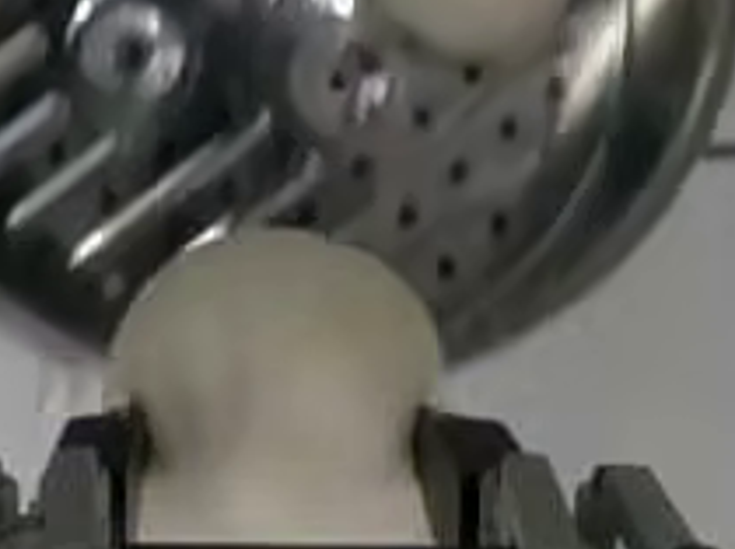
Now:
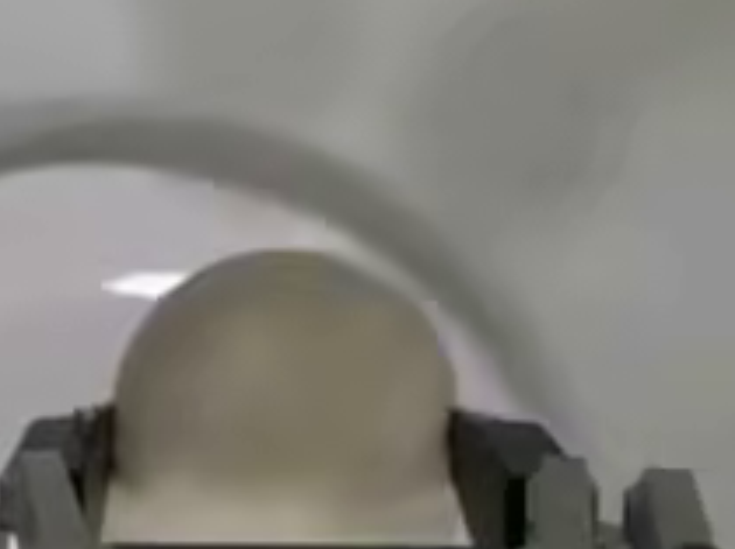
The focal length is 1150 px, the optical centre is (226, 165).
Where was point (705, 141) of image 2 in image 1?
out of view
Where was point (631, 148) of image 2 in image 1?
out of view
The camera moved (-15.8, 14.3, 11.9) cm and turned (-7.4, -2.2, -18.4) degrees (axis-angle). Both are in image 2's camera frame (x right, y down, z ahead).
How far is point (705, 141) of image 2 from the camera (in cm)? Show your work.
Match in image 1: out of view, so can't triangulate
Estimated depth ≈ 40.5 cm
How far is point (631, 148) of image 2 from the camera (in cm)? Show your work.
Match in image 1: out of view, so can't triangulate
Estimated depth ≈ 40.1 cm
